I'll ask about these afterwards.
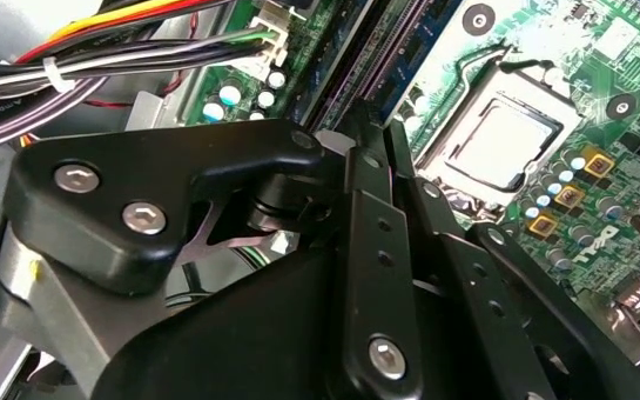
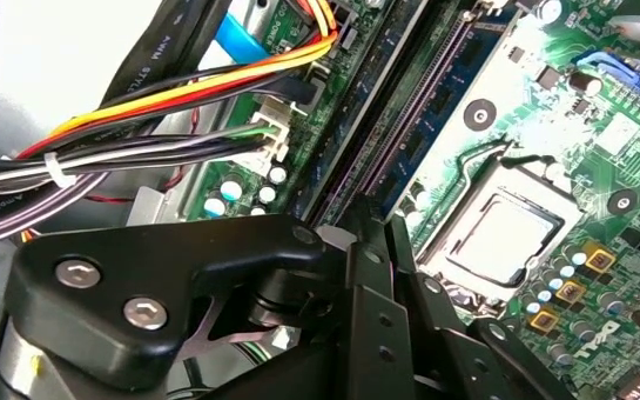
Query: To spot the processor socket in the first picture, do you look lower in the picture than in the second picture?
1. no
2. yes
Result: 1
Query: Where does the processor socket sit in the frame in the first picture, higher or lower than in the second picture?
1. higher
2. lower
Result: 1
